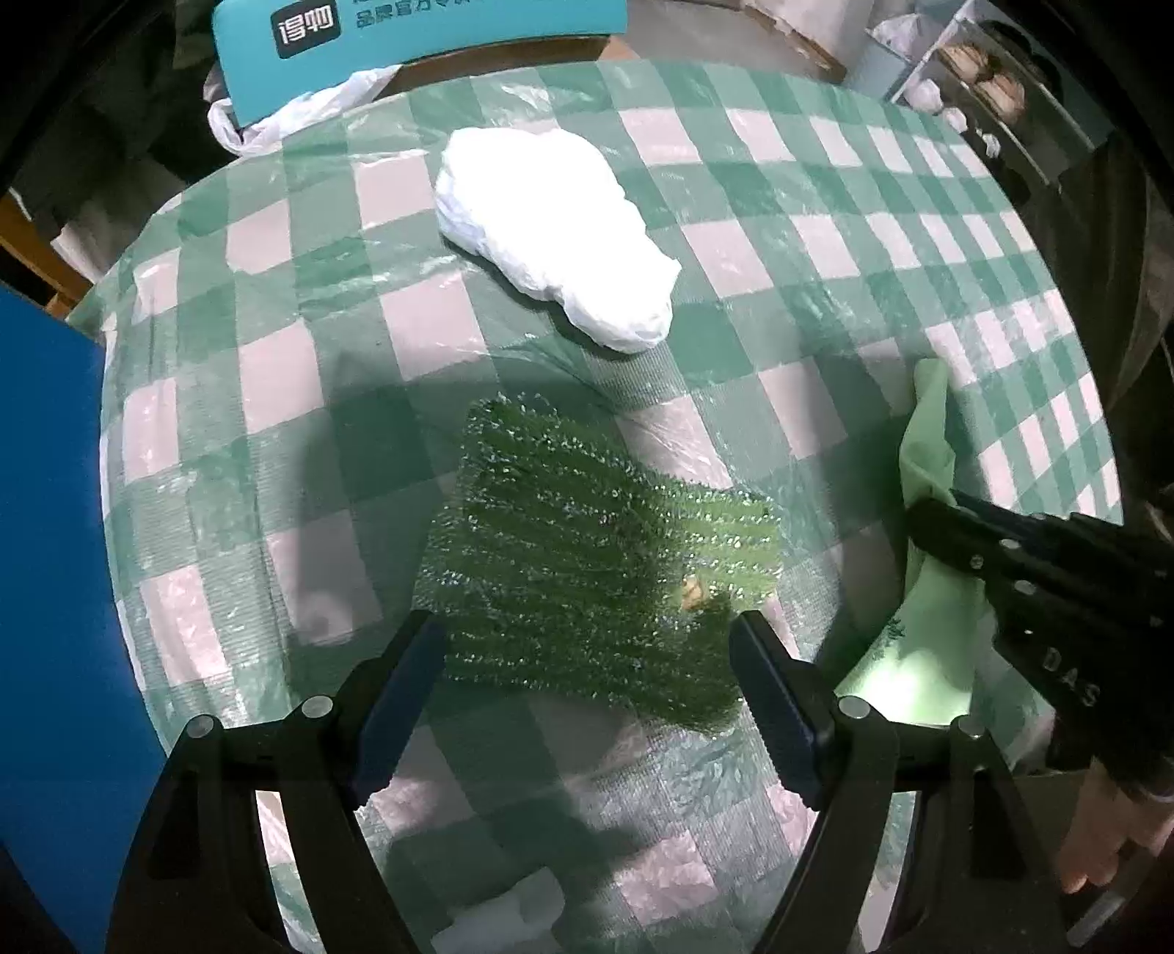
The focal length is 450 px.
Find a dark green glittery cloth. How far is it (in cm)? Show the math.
Pixel: (587, 565)
Opposite edges: (560, 694), (634, 458)
Apparent size = √((634 − 560)² + (694 − 458)²) = 247 px
Real size ≈ 7.5 cm
Distance = focal length × real size ÷ apparent size = 450 × 7.5 ÷ 247 = 13.7 cm
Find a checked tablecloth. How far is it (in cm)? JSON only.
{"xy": [807, 243], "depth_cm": 16.3}
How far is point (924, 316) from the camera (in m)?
0.170
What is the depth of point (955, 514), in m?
0.114
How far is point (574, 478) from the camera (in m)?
0.131
